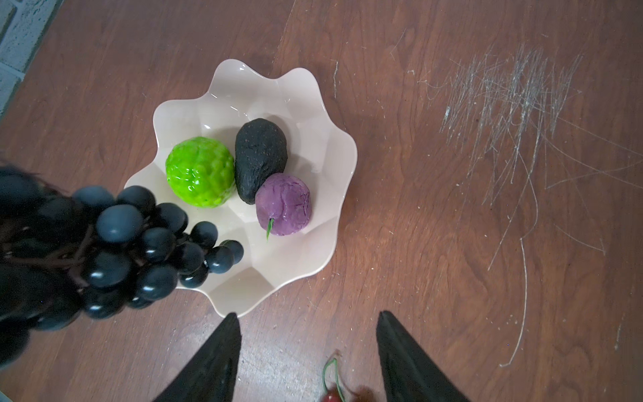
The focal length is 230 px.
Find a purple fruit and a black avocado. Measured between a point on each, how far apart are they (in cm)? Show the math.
Purple fruit: at (282, 198), depth: about 21.2 cm
Black avocado: at (260, 144), depth: about 24.0 cm
Gap in the image plane: about 6.0 cm
Depth gap = 24.0 - 21.2 = 2.8 cm
Distance = sqrt(gap in the image plane^2 + depth gap^2) = sqrt(6.0^2 + 2.8^2) = 6.6 cm
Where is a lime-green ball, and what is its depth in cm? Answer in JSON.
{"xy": [199, 163], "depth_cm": 22.8}
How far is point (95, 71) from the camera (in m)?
0.408
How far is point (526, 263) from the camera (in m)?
0.224
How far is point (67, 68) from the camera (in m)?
0.427
